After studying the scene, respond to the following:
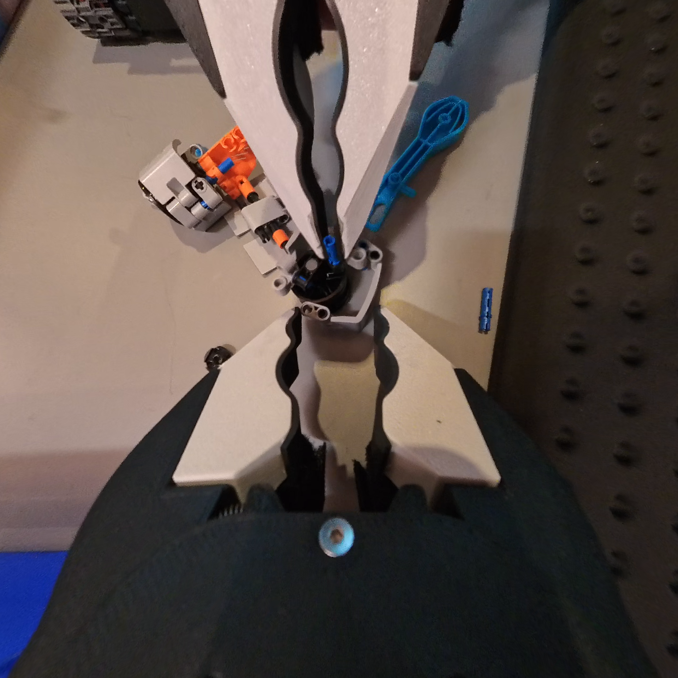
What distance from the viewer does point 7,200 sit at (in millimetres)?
198

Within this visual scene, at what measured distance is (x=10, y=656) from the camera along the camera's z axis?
74 mm

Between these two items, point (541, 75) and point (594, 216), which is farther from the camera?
point (541, 75)

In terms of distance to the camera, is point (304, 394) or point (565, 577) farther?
point (304, 394)

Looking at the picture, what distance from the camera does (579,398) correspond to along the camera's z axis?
12.7 cm

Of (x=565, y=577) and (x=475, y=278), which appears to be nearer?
(x=565, y=577)

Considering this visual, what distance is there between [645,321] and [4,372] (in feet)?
1.145

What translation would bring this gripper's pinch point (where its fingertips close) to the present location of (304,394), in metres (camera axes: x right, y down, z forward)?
(-0.019, 0.046, 0.006)

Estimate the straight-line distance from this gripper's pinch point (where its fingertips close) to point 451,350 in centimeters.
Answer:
6.5

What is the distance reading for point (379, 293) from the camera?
16.4 cm

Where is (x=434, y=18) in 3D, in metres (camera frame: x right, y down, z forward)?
(0.025, -0.084, 0.074)

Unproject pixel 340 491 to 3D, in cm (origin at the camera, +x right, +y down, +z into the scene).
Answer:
(0.1, 7.9, 14.7)

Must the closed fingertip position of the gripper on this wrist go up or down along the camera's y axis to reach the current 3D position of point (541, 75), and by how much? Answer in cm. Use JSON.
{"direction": "up", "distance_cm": 14.8}

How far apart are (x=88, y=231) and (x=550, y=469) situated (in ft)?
0.873

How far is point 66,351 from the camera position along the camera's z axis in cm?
17.3

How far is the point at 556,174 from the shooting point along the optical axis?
0.149 meters

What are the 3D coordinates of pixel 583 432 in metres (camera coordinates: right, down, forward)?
(0.107, 0.041, 0.124)

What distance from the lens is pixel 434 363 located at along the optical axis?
95mm

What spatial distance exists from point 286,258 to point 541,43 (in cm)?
22.6

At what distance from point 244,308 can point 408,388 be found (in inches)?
4.70

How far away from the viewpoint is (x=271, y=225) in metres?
0.164

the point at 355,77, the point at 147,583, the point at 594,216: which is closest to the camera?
the point at 147,583

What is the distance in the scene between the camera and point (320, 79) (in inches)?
7.67

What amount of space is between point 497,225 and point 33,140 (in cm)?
32.5

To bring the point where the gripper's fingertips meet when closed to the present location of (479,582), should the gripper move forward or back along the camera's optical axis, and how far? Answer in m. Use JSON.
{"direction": "back", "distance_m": 0.108}

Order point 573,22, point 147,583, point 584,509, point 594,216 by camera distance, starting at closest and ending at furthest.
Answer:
1. point 147,583
2. point 584,509
3. point 594,216
4. point 573,22

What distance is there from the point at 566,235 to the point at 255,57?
0.152 m
